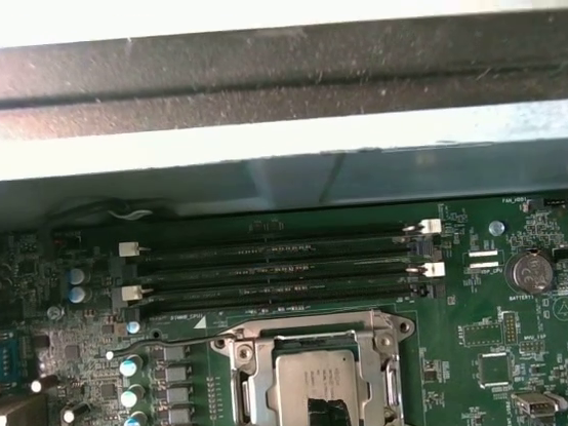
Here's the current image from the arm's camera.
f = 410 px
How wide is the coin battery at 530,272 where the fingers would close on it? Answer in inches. 0.9 in
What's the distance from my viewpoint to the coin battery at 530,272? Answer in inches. 8.0 in
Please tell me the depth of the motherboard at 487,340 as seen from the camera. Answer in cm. 20.8 cm
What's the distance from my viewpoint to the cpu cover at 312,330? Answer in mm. 204 mm
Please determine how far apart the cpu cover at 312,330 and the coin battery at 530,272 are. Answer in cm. 11.4 cm
